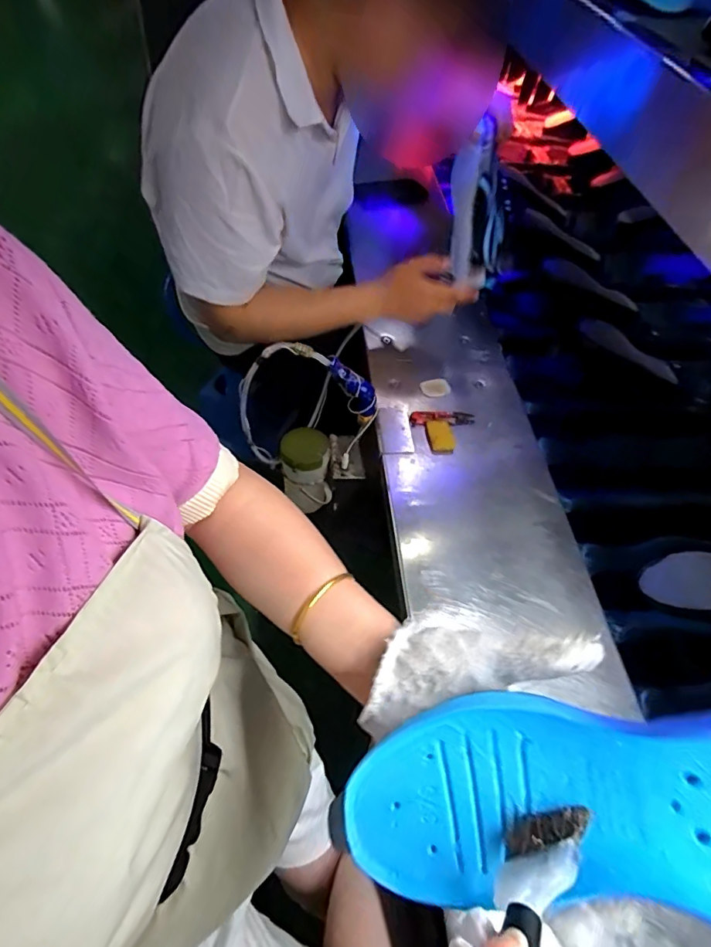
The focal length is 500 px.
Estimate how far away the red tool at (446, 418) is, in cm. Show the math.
Edges: (409, 418), (474, 418)
Actual span across the line of sight: about 9.9 cm
Apparent span = 474 - 409 = 65 px
Depth = focal length * actual span / apparent span = 500 * 9.9 / 65 = 76.2 cm
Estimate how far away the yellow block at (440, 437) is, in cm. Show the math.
Edges: (440, 420), (440, 454)
Actual span across the line of sight: about 5.0 cm
Apparent span = 454 - 420 = 34 px
Depth = focal length * actual span / apparent span = 500 * 5.0 / 34 = 73.5 cm
